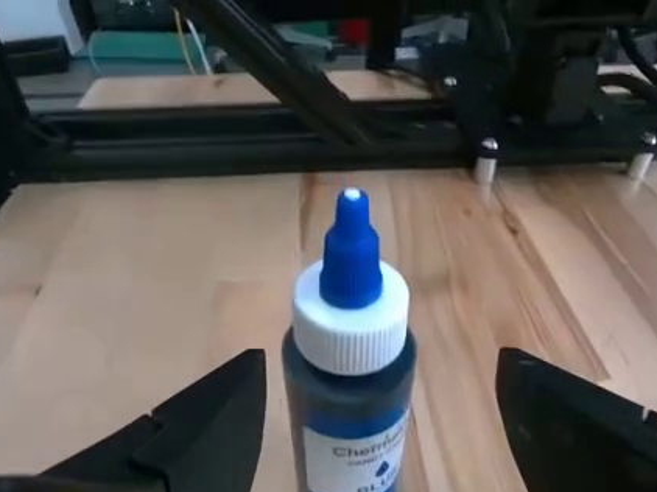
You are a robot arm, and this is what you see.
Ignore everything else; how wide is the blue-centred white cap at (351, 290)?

roughly 2.5 centimeters

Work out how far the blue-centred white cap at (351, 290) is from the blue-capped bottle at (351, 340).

roughly 1.1 centimeters

